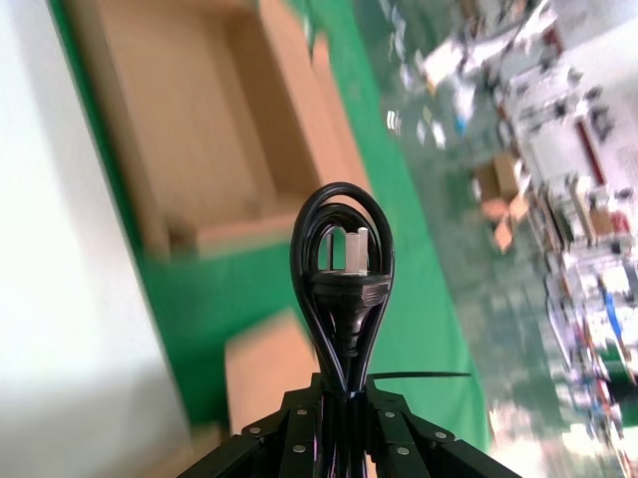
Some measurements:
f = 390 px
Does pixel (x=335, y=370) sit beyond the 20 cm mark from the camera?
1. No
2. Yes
1
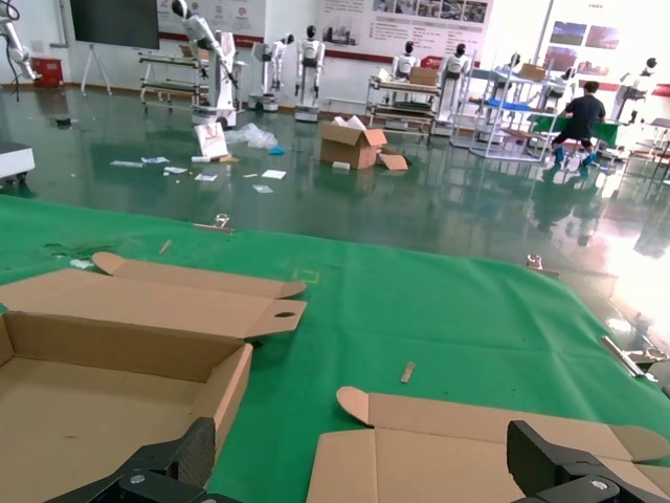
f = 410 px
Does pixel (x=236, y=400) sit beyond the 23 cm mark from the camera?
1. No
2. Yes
2
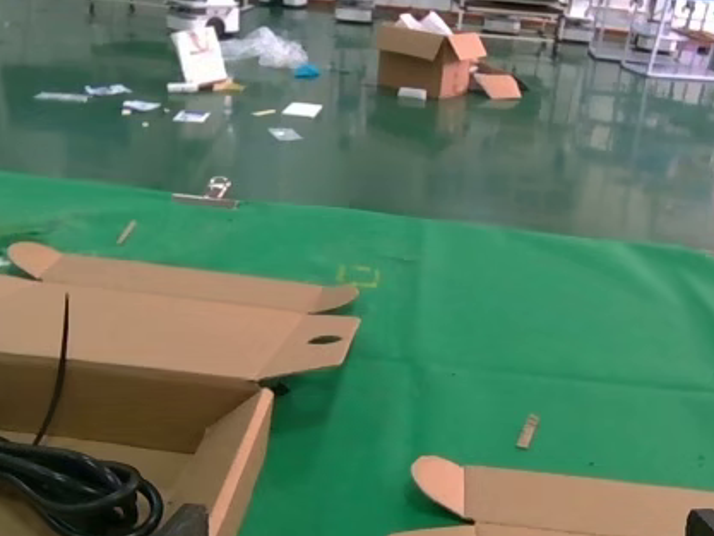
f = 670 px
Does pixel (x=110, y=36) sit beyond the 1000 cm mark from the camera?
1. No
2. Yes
1
